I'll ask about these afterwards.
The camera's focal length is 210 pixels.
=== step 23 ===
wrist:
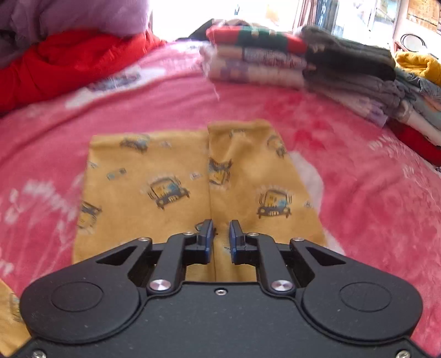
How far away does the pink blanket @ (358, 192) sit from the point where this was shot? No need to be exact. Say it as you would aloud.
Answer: Twenty centimetres
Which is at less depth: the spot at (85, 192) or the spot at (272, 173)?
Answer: The spot at (85, 192)
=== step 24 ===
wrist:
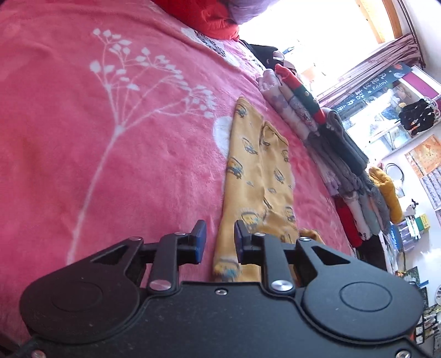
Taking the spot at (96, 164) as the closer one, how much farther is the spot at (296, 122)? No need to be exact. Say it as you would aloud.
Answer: Forty-four centimetres
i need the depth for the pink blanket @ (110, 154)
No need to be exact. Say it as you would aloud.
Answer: Fourteen centimetres
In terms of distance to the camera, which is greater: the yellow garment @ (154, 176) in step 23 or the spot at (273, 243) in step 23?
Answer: The yellow garment @ (154, 176) in step 23
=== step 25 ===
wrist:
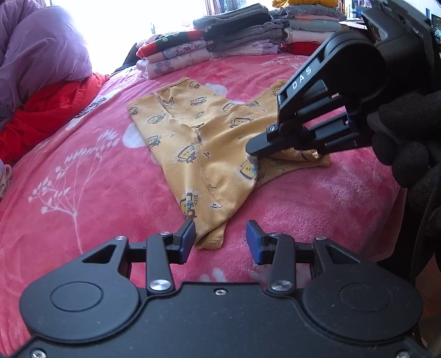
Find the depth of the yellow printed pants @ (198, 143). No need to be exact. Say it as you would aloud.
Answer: Twenty-five centimetres
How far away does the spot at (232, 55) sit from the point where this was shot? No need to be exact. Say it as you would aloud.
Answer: Fifty-nine centimetres
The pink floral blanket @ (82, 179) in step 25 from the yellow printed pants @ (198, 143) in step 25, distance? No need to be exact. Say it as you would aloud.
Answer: Eighteen centimetres
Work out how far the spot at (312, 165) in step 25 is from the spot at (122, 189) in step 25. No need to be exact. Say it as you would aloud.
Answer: Twenty-one centimetres
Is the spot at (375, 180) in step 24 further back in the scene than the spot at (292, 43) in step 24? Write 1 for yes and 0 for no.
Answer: 0
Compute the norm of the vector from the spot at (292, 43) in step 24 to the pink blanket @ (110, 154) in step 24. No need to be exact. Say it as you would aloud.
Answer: Three hundred sixty-two centimetres
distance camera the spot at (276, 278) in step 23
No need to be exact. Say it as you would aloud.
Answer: Six centimetres
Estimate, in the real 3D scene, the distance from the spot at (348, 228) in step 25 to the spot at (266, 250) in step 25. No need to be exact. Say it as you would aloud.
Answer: Ten centimetres
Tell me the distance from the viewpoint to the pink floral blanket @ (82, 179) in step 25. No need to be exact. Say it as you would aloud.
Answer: Twenty-five centimetres
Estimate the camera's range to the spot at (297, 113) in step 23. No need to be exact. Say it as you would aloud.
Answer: Thirty centimetres
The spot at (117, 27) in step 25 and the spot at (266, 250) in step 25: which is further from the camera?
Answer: The spot at (117, 27) in step 25
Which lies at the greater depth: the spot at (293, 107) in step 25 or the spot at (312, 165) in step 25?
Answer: The spot at (312, 165) in step 25
